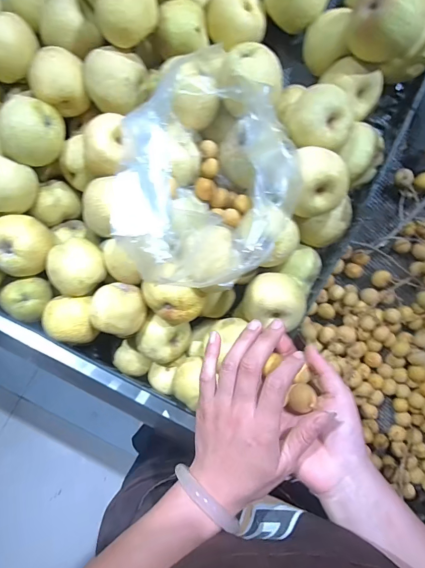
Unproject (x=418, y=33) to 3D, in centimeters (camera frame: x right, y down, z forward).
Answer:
(25.0, -30.4, 45.3)

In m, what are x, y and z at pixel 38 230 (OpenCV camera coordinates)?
(-0.251, -0.076, 0.506)

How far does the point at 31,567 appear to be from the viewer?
3.965 ft

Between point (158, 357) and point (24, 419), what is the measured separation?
1121 mm

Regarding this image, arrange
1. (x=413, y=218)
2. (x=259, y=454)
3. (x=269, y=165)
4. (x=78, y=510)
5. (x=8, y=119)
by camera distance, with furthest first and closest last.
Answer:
(x=78, y=510) → (x=413, y=218) → (x=8, y=119) → (x=269, y=165) → (x=259, y=454)

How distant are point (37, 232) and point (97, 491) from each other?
110.6 centimetres

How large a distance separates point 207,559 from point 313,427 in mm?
125

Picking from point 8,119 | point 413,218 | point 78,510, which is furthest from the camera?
point 78,510

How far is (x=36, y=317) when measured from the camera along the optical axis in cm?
51.1

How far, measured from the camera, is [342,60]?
0.50 metres

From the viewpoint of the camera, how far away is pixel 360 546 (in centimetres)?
27.1

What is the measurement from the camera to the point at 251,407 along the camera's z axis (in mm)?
295

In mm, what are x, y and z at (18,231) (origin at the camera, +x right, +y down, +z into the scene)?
(-268, -72, 487)

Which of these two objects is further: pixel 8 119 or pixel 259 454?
pixel 8 119

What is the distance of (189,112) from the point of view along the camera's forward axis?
0.47 meters

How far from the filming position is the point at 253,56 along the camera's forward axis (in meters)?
0.45

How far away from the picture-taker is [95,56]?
492 millimetres

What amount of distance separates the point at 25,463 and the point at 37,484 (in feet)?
0.29

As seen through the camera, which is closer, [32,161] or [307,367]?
[307,367]

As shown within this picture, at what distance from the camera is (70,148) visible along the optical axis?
50.7cm

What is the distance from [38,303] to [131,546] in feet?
1.13

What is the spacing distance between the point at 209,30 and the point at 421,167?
38.2 cm

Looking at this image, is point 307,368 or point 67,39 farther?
point 67,39
